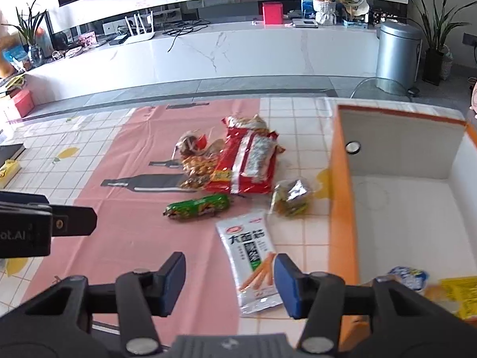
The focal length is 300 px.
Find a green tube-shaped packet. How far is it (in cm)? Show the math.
Location: (197, 207)
Endpoints: (163, 215), (230, 200)
Size in the image = sqrt((230 - 163)^2 + (215 - 200)^2) = 69 px
Real size: about 9.4 cm
Depth = focal length * real size / size in the image = 300 * 9.4 / 69 = 40.9 cm
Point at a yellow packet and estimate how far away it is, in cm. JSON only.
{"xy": [462, 293], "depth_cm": 25.7}
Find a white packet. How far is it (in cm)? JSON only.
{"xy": [251, 259], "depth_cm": 34.3}
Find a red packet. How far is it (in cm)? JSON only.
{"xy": [247, 160], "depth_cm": 41.1}
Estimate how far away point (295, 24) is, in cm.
158.1
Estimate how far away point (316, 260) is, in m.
0.340
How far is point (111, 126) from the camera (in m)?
0.632
